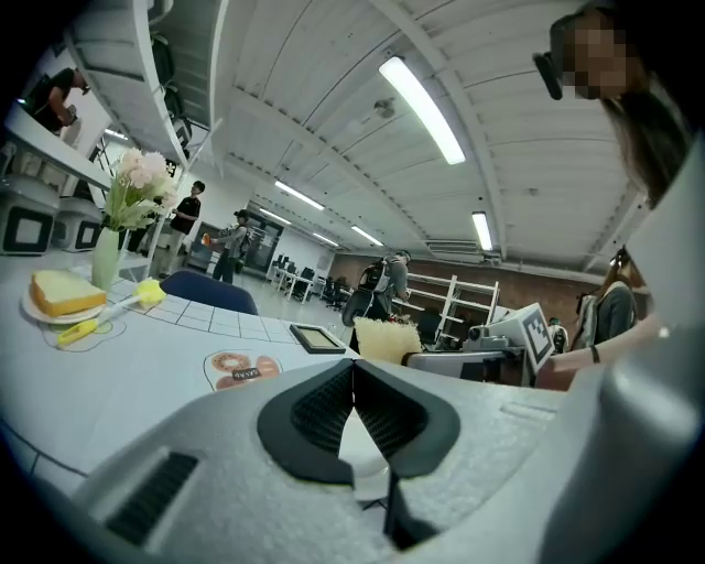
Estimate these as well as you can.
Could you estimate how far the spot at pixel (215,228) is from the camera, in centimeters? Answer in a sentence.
The spot at pixel (215,228) is at a depth of 351.8 centimeters.

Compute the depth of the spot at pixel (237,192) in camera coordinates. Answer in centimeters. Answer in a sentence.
Measured from the camera, the spot at pixel (237,192) is 367.6 centimeters away.

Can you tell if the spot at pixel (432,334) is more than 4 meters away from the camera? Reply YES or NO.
NO

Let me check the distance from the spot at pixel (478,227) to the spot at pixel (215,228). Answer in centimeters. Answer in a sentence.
distance from the spot at pixel (478,227) to the spot at pixel (215,228) is roughly 577.3 centimeters

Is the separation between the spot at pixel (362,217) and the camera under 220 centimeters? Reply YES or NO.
NO

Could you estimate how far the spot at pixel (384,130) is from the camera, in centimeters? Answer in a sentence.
The spot at pixel (384,130) is at a depth of 166.9 centimeters.

